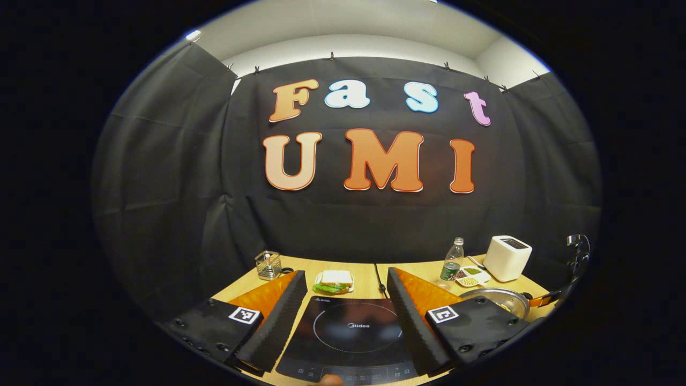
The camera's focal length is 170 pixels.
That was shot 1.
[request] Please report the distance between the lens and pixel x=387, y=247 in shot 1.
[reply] 0.746 m
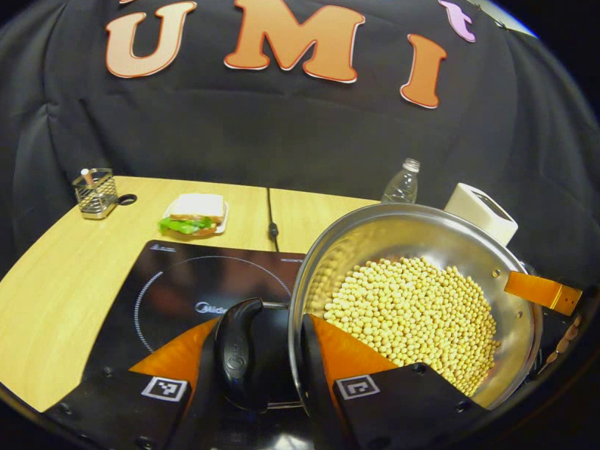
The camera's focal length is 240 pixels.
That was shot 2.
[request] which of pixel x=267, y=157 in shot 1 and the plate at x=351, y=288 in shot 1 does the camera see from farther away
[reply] Pixel x=267, y=157 in shot 1
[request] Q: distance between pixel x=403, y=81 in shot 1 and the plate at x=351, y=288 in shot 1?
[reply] 1.053 m
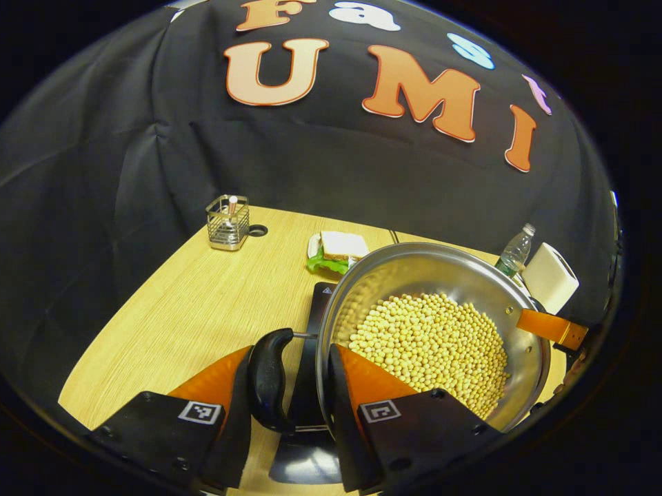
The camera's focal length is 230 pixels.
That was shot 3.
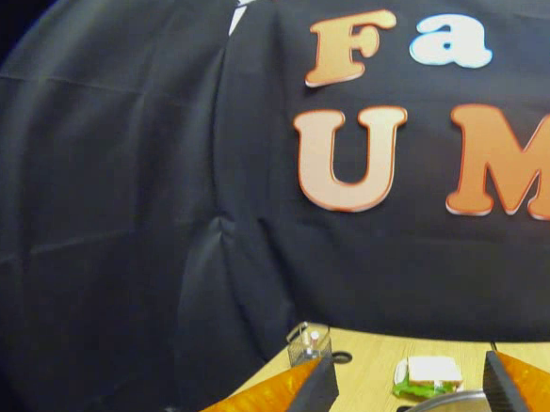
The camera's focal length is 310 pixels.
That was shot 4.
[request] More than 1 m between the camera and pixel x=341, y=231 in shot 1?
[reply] No
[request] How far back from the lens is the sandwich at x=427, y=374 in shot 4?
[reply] 0.432 m
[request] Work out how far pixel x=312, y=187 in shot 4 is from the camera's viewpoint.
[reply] 0.835 m
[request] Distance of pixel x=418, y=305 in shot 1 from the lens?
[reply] 0.074 m
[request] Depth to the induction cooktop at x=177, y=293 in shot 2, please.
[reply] 0.265 m
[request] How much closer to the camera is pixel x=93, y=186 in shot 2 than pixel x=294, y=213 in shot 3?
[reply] 0.332 m
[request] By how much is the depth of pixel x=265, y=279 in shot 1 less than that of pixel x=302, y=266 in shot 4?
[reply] 0.364 m
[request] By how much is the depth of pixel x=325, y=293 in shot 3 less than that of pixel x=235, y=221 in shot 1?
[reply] 0.447 m
